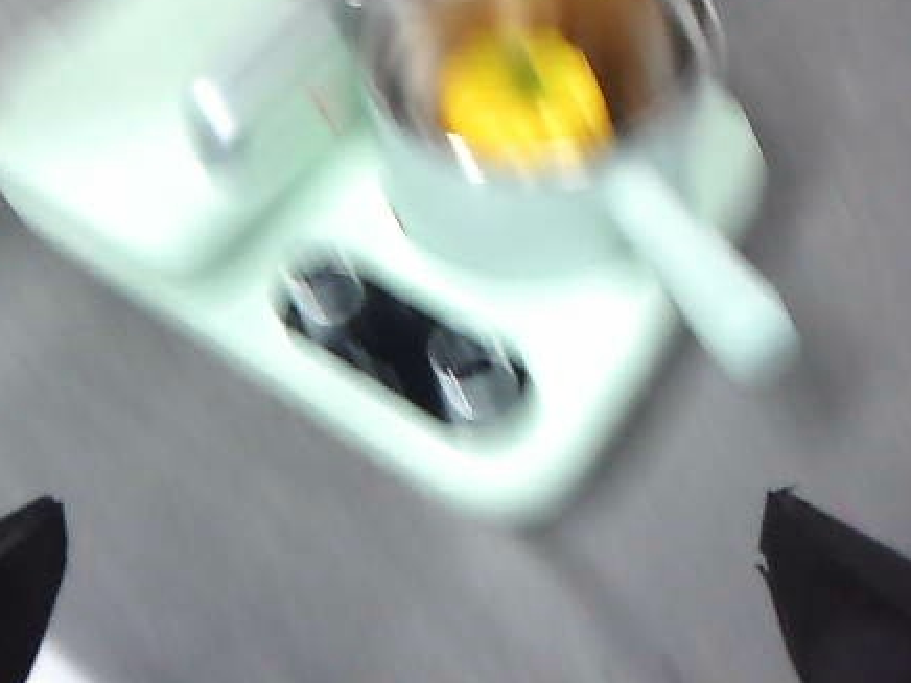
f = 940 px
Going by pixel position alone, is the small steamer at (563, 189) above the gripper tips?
Yes.

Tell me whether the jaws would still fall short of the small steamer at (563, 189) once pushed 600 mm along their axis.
no

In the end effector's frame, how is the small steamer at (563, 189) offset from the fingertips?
It's 2.4 in right, 0.9 in down and 10.5 in forward.

